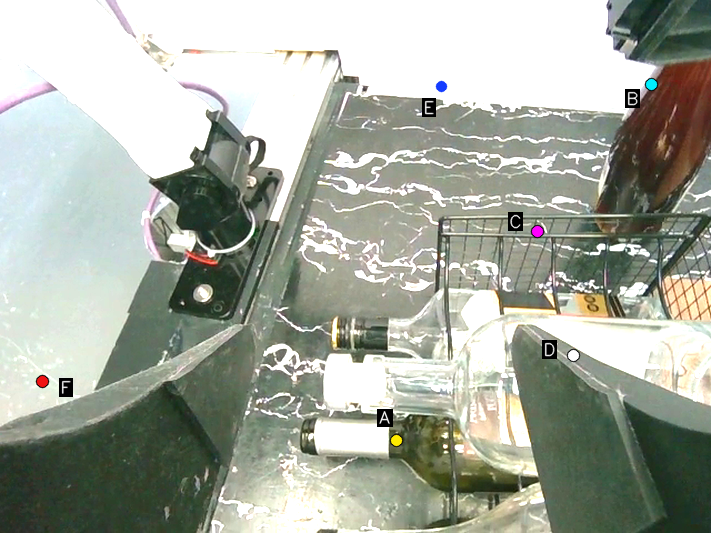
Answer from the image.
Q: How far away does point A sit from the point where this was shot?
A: Roughly 36.0 cm from the viewpoint.
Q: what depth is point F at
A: Roughly 49.0 cm from the viewpoint.
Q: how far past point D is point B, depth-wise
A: Just about 26.9 cm.
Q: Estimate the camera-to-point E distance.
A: Estimated at 64.0 cm.
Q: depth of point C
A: 50.7 cm.
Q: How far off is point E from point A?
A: 47.4 cm or so.
